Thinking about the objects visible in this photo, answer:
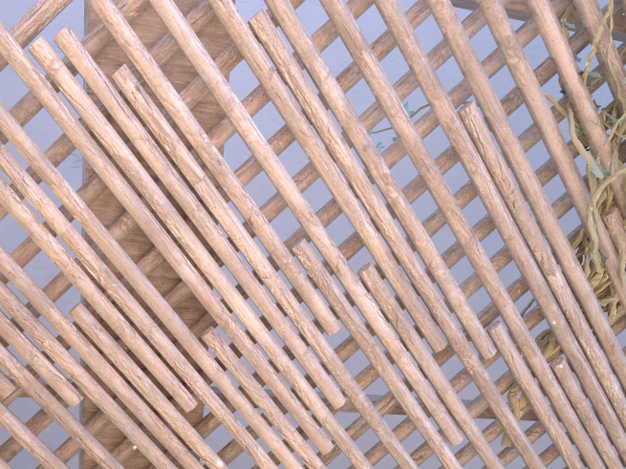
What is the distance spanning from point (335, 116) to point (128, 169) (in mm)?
387

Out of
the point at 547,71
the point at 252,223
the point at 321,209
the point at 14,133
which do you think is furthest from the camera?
the point at 547,71

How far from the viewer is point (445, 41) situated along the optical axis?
1680mm

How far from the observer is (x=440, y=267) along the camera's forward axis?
5.52 ft

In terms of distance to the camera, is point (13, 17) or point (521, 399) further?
point (13, 17)

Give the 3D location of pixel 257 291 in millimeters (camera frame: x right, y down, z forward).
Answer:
(-104, 101, 1569)

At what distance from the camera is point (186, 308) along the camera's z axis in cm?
162

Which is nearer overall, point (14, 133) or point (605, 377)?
point (14, 133)

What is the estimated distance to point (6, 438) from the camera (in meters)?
2.93

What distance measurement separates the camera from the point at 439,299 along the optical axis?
1692 millimetres

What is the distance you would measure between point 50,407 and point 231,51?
0.70 m

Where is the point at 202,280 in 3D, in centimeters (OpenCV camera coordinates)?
(-20, 8, 154)

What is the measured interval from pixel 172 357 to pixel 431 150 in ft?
6.16

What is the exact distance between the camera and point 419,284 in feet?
5.50

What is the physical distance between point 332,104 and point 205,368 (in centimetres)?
51

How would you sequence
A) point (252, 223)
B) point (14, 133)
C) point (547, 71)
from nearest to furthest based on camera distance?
point (14, 133) → point (252, 223) → point (547, 71)

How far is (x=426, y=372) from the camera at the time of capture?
1.70 m

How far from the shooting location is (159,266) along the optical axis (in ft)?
5.26

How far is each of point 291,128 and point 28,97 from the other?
1.48ft

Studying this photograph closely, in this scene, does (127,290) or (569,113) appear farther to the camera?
(569,113)

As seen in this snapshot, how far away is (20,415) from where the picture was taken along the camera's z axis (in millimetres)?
2935

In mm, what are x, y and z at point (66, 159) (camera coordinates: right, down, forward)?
(-839, -238, 2948)

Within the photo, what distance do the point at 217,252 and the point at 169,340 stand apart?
18 centimetres
